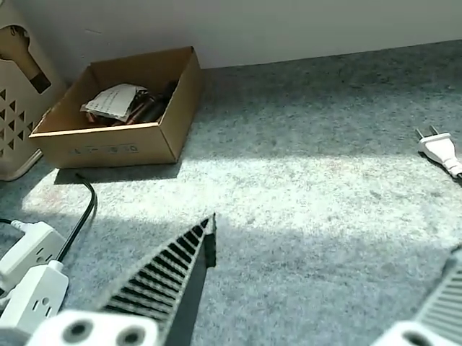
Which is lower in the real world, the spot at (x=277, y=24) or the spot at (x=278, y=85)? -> It's the spot at (x=278, y=85).
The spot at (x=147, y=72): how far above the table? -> It's 27 mm up.
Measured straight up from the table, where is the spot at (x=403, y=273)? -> It's 0 mm up.
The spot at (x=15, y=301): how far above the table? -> Its height is 28 mm.
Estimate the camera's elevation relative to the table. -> It's 212 mm up.
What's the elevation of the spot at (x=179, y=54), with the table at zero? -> It's 44 mm up.
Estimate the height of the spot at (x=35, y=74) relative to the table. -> Its height is 71 mm.
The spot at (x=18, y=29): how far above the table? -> It's 118 mm up.
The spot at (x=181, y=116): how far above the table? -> It's 24 mm up.
